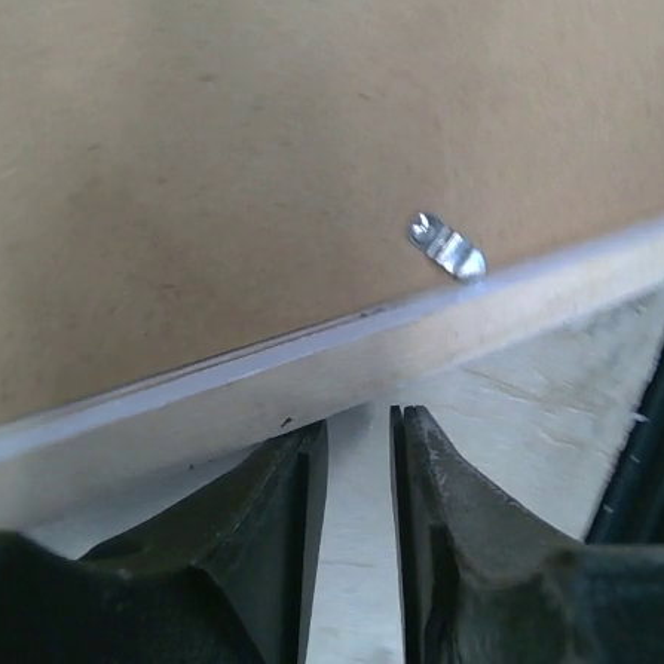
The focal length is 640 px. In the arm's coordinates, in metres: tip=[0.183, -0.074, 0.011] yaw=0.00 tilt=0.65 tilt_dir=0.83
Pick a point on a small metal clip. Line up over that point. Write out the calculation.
Small metal clip: at (452, 251)
Where the gripper would land: (344, 403)
Offset right in the image ≈ 0.033 m
Offset up in the image ≈ 0.033 m
Image right, in the arm's axes = (cos(yaw), sin(yaw)) = (cos(0.00), sin(0.00)) = (1.000, 0.000)
Image up, in the arm's axes = (-sin(yaw), cos(yaw)) = (0.000, 1.000)
Move = offset right × image right + offset up × image up = 0.033 × (1.000, 0.000) + 0.033 × (0.000, 1.000) = (0.033, 0.033) m
New position = tip + move = (0.183, -0.074) + (0.033, 0.033) = (0.216, -0.041) m
Length of the move = √(0.033² + 0.033²) = 0.047 m
Lined up before moving (within 0.02 m)? 0.047 ≥ 0.02, so no
